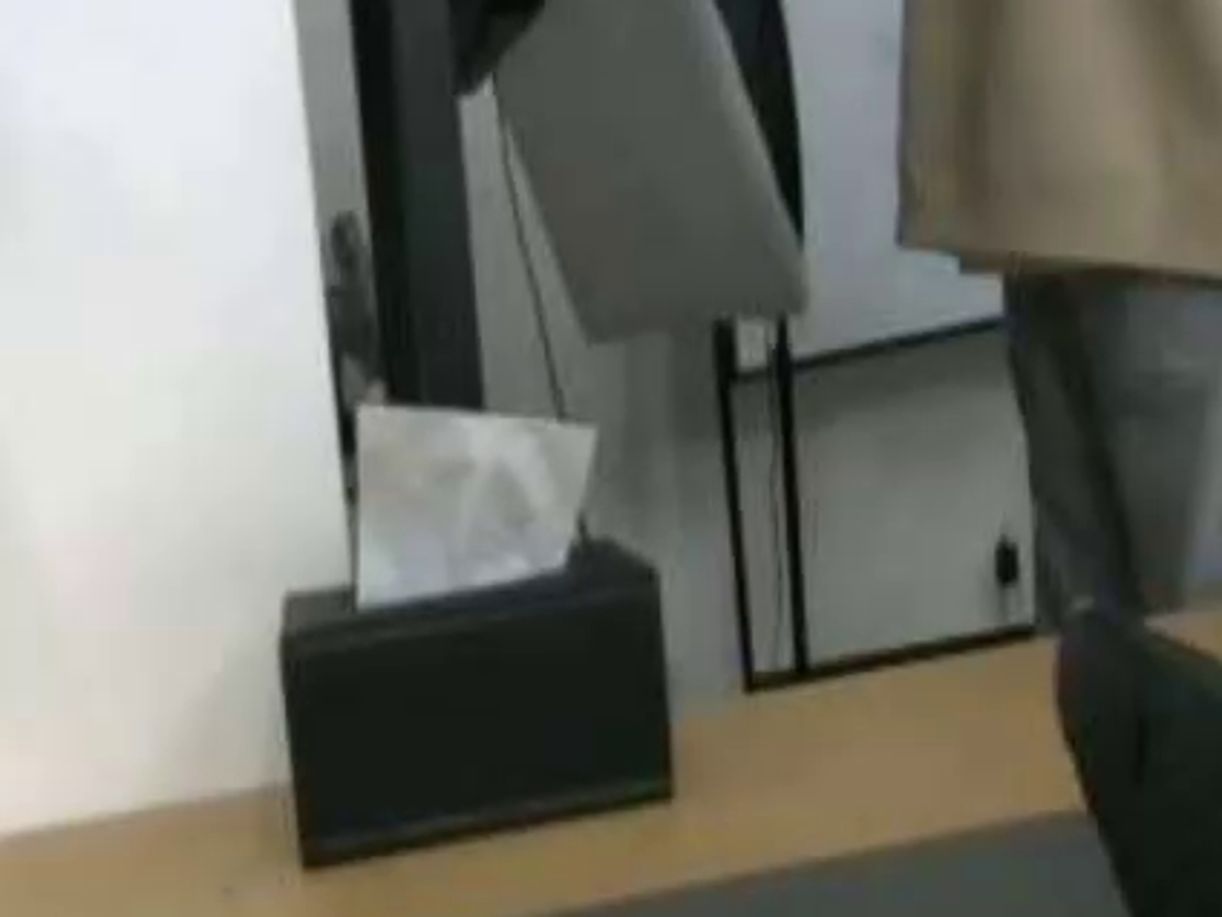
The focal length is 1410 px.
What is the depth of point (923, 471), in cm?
303.8
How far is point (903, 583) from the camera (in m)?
3.071
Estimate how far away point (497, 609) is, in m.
0.721
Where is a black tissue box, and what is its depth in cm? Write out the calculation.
Location: (476, 710)
Opposite edges: (289, 734), (663, 667)
Size in the image = √((663 - 289)² + (734 - 667)²) = 380 px
True size ≈ 19.5 cm
Distance = focal length · true size / size in the image = 1410 · 19.5 / 380 = 72.4 cm
